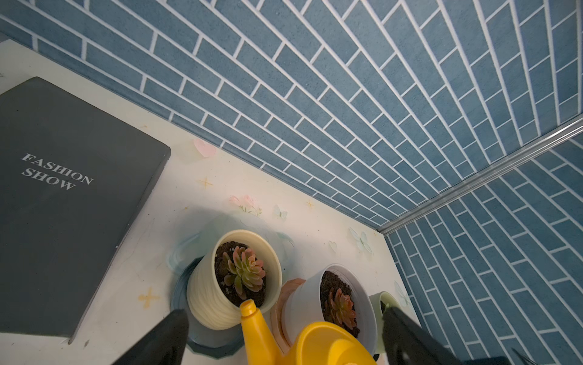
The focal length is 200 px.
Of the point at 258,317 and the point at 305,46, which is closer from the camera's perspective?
the point at 258,317

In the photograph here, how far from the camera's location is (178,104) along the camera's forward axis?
0.46 m

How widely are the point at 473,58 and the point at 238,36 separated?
0.48 m

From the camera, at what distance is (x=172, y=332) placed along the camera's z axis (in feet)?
0.24

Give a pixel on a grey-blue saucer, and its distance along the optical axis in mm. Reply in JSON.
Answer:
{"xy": [202, 342], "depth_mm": 273}

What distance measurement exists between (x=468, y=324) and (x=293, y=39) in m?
0.90

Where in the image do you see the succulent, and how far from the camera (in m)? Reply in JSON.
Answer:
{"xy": [244, 272], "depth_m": 0.265}

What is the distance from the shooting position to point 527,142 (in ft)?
1.98

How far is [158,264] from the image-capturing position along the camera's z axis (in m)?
0.29

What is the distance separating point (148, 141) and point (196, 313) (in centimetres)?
26.9

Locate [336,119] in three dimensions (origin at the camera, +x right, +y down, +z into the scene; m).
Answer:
(0.124, -0.169, 0.506)

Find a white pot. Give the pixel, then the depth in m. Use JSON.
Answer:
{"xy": [303, 309], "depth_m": 0.304}

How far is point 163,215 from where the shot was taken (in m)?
0.34

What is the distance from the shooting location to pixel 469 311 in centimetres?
65.1

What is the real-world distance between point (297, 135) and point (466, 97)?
41.1 cm

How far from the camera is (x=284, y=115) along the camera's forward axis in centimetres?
49.0

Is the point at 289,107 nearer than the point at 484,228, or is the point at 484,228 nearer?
the point at 289,107

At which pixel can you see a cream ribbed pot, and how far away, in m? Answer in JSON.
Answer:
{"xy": [207, 297], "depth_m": 0.237}

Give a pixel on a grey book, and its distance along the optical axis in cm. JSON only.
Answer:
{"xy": [63, 189], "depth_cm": 24.2}

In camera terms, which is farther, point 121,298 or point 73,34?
point 73,34

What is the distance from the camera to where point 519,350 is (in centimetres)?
54.7

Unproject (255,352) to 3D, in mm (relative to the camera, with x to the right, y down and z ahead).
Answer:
(-28, 137, 188)
